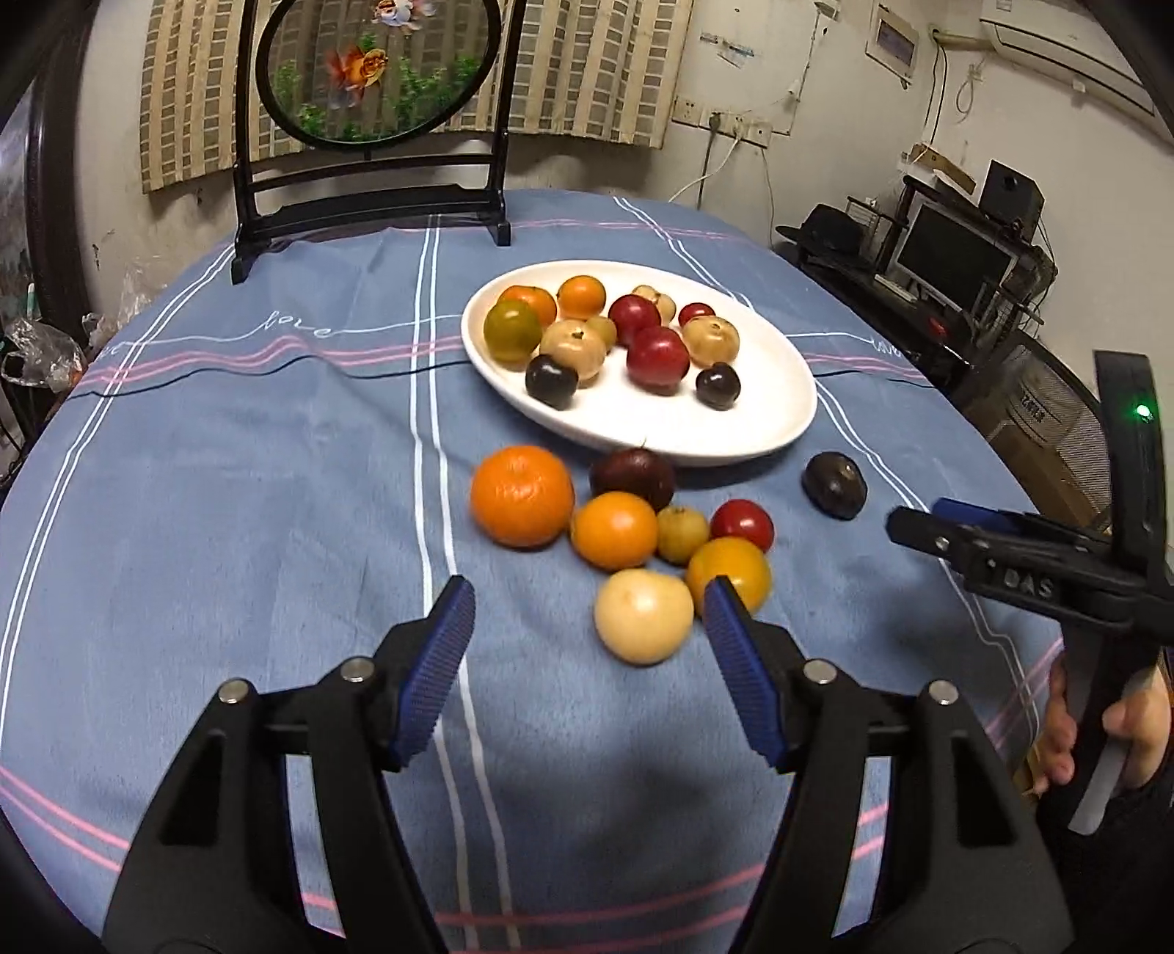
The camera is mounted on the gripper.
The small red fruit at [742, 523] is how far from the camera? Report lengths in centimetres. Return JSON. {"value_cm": 20.3}
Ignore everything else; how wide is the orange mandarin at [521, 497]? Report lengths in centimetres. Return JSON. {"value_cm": 4.5}
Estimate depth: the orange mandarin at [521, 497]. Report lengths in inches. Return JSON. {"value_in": 7.3}
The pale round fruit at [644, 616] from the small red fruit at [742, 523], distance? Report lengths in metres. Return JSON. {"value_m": 0.074}
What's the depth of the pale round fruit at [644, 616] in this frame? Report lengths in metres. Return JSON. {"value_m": 0.160}
